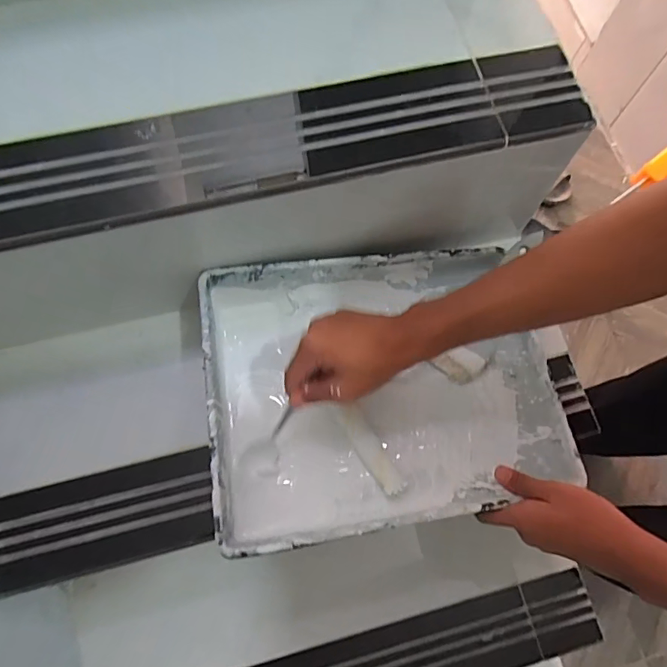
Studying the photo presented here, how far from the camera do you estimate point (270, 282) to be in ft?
1.756

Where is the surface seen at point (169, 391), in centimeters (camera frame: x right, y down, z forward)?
(-18.4, 6.5, 54.0)

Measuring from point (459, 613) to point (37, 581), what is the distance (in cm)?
51.9

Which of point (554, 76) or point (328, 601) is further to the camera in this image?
point (328, 601)

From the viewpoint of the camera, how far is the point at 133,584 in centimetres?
64.1

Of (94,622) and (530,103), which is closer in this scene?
(530,103)

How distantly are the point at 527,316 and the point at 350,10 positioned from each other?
14.23 inches

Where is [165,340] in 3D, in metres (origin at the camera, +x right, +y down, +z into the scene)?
(-0.194, 0.008, 0.552)

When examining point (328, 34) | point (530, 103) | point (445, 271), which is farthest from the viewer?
point (445, 271)

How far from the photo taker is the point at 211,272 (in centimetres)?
50.4

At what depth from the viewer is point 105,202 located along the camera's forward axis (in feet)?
1.311

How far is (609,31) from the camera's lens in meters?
1.382

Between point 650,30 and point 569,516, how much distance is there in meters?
1.507

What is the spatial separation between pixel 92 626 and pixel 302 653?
0.277 meters

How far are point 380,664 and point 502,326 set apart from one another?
0.513 m

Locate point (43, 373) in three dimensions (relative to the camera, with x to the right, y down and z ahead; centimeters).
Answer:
(-32.9, 4.6, 54.5)

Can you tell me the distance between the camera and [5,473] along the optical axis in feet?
1.682

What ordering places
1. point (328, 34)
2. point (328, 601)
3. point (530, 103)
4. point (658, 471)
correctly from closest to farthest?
point (530, 103)
point (328, 34)
point (328, 601)
point (658, 471)

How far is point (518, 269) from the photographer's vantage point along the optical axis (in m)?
0.376

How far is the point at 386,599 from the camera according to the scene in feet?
2.177

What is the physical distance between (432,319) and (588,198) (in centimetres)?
123.3

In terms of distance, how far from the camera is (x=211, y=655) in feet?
2.083

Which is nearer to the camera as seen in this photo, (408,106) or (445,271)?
(408,106)
